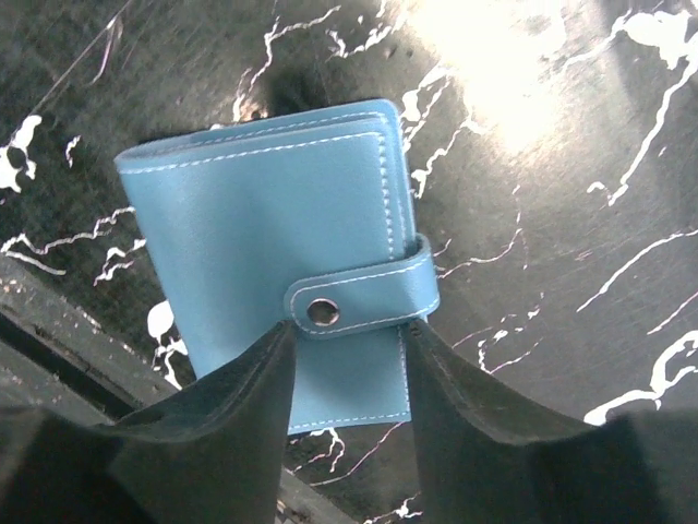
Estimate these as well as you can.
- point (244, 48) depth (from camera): 12.7 cm
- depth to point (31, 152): 13.8 cm
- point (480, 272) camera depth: 15.6 cm
